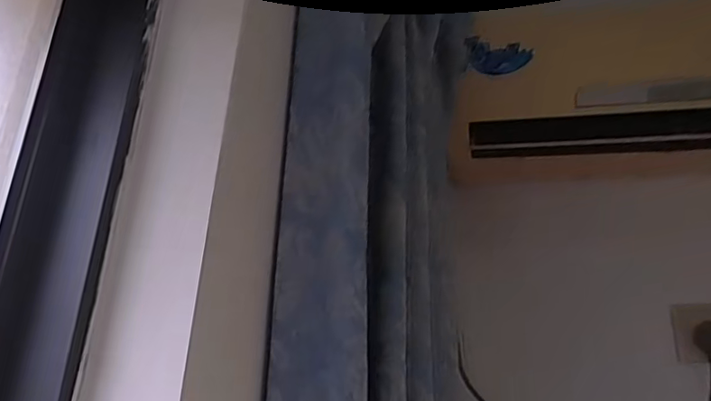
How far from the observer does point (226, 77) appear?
0.464 m

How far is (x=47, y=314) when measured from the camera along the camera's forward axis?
15.90 inches

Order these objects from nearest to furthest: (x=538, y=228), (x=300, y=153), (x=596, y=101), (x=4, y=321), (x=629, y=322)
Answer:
(x=4, y=321) < (x=300, y=153) < (x=596, y=101) < (x=629, y=322) < (x=538, y=228)

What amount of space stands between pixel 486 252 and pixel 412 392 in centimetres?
67.4

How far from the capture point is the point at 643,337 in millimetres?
958

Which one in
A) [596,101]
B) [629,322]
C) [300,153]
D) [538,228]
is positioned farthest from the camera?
[538,228]

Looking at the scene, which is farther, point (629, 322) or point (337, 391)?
point (629, 322)

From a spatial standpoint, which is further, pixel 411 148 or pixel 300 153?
pixel 411 148

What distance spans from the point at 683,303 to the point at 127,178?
80.8 centimetres

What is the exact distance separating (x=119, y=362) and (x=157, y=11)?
0.287 m

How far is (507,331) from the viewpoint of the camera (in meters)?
1.192

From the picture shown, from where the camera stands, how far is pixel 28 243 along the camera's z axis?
1.370ft

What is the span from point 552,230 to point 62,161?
0.913 metres

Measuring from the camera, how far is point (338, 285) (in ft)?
1.654

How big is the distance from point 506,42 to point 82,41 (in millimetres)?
653

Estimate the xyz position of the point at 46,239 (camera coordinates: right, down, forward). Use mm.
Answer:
(-217, 28, 421)

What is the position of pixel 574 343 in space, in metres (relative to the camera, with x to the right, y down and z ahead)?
(0.394, 0.257, 1.080)

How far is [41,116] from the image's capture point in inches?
17.45

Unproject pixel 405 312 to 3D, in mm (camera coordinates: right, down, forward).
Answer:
(48, 107, 578)

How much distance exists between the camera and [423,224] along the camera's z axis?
25.31 inches

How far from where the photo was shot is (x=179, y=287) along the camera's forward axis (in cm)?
40.8

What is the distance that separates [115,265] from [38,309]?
56 mm

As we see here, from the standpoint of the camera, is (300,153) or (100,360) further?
(300,153)
